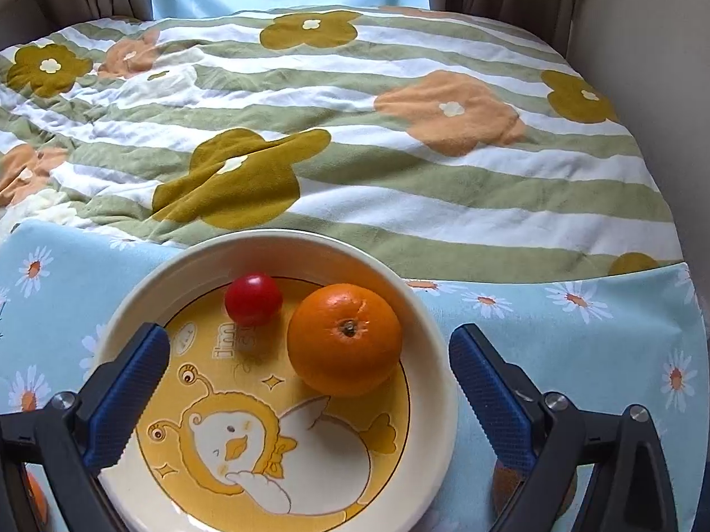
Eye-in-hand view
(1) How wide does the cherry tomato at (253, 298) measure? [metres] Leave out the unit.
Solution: 0.033
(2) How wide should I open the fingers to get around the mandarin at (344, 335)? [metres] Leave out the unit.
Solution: 0.056
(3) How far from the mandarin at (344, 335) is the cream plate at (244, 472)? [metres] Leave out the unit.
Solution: 0.098
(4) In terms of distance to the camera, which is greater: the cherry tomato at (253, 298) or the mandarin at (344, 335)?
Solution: cherry tomato
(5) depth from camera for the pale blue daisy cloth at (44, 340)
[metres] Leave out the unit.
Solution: 0.213
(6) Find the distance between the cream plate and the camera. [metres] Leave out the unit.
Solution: 0.152
